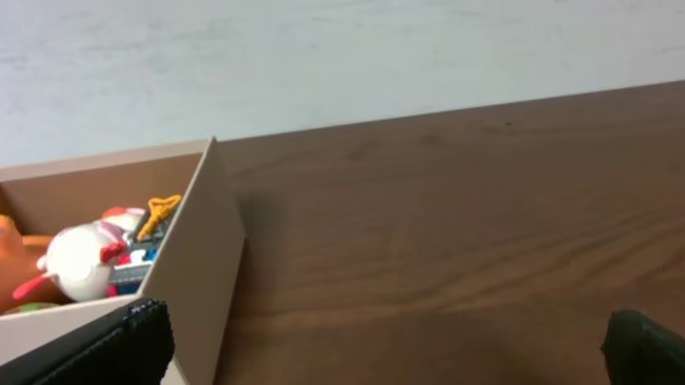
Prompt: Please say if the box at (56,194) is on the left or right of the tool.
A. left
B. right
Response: A. left

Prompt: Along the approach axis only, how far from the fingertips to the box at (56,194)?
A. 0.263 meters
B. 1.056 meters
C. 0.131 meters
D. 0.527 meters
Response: A. 0.263 meters

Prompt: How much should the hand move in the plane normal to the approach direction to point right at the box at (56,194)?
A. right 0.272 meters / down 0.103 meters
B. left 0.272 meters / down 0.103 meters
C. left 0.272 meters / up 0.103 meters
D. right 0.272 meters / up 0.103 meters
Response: B. left 0.272 meters / down 0.103 meters

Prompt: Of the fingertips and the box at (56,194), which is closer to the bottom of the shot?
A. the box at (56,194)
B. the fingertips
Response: B. the fingertips

